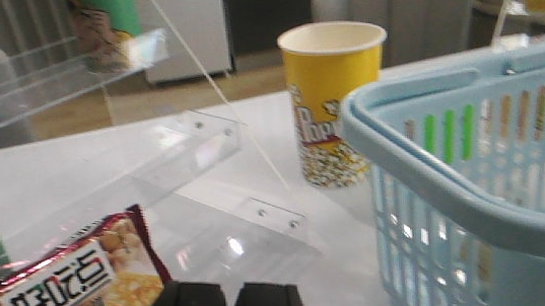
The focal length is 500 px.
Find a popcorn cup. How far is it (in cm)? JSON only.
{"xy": [331, 58], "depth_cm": 53.6}
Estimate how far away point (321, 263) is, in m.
0.52
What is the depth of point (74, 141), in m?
0.88
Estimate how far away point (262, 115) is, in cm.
87.2
